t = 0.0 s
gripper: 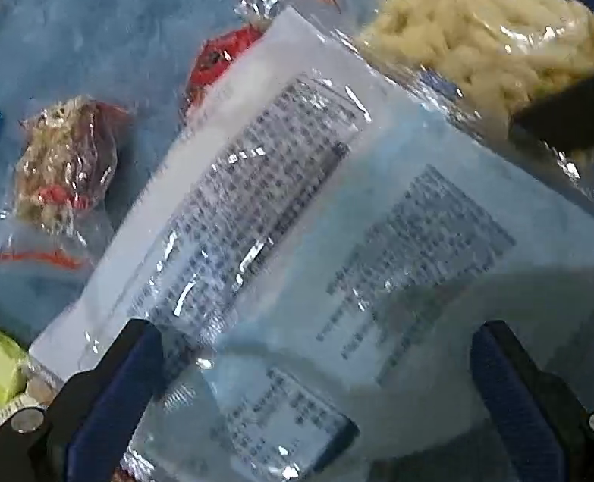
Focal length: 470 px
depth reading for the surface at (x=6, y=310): 18 centimeters
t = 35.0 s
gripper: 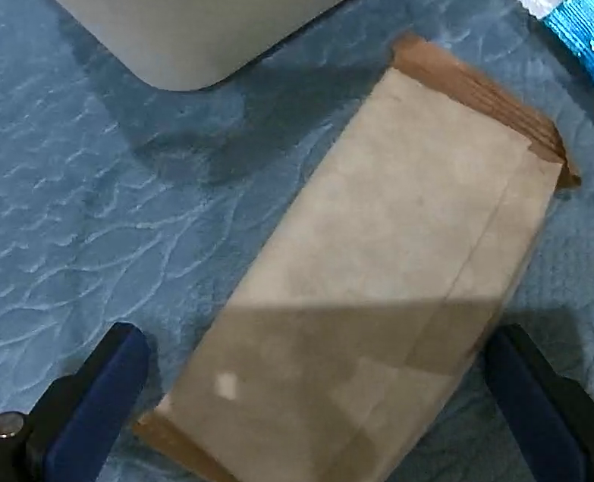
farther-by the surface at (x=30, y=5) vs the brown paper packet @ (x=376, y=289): 4 centimeters
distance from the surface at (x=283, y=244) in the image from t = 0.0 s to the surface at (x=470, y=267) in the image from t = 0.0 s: 5 centimeters
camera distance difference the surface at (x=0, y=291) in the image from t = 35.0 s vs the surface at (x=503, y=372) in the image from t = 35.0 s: 3 centimeters
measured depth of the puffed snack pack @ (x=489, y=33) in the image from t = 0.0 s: 13 centimeters
